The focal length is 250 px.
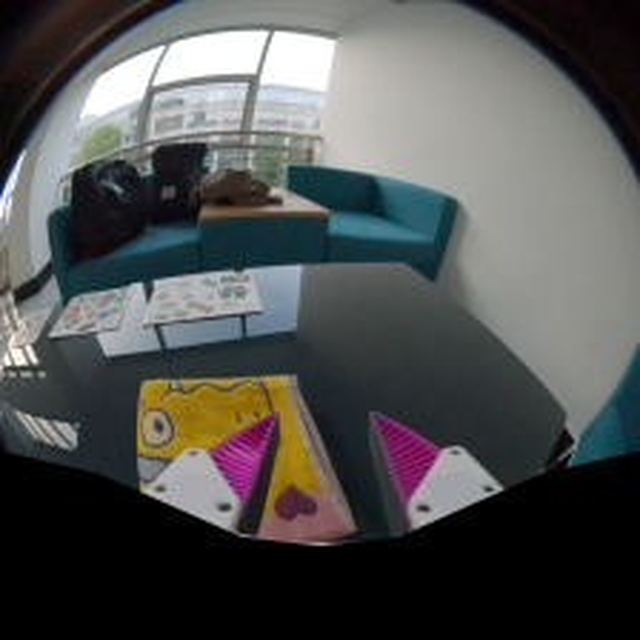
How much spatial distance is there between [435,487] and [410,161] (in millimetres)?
1625

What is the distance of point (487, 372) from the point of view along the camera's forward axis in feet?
1.103

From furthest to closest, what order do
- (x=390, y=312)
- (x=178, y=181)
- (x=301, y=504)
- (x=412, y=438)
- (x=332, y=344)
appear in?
(x=178, y=181)
(x=390, y=312)
(x=332, y=344)
(x=301, y=504)
(x=412, y=438)

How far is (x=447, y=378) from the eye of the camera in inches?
12.65

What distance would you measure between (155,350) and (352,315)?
31.8 centimetres

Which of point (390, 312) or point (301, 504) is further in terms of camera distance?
point (390, 312)

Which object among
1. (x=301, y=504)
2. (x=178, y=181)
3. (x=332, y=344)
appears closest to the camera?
(x=301, y=504)

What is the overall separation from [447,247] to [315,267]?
0.910 metres

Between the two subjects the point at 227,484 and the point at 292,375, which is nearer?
the point at 227,484

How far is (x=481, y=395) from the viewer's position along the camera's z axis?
0.970 feet

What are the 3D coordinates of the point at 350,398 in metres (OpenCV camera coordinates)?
(0.034, 0.092, 0.280)

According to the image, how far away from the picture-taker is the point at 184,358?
0.957 feet

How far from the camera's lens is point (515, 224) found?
0.738 meters

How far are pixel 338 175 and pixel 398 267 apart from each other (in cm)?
104.6

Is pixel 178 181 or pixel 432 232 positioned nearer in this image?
pixel 178 181

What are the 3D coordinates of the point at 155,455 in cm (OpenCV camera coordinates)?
(-14.6, 12.1, 15.8)

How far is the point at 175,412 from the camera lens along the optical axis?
0.196 meters

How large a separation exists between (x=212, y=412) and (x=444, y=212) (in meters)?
1.230

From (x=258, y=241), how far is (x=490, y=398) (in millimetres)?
778

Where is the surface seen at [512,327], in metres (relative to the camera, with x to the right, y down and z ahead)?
(0.827, 0.034, 0.836)

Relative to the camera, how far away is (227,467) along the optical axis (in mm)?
89

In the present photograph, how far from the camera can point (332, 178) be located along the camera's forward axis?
1368 mm

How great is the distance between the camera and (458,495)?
0.062 m
